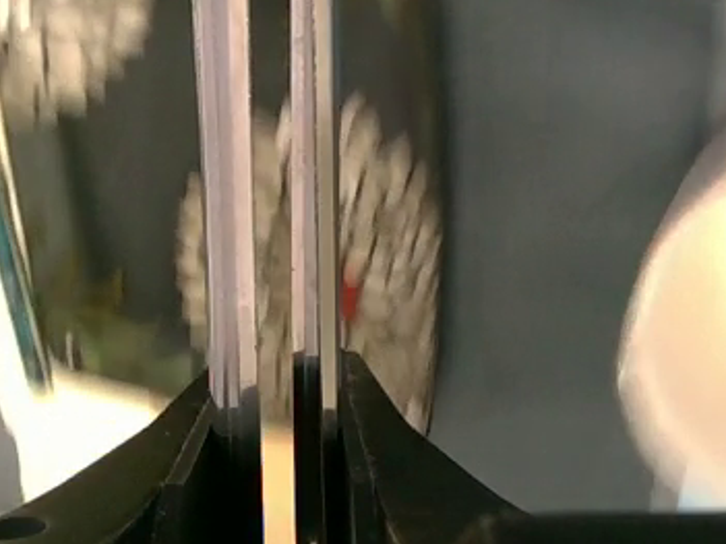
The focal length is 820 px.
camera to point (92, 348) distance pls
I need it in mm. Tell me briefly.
It's 362 millimeters away.
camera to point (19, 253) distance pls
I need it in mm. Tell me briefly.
It's 379 millimeters away.
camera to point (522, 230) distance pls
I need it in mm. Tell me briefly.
It's 272 millimeters away.
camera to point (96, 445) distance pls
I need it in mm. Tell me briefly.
It's 413 millimeters away.
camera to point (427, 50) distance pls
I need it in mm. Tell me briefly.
It's 252 millimeters away.
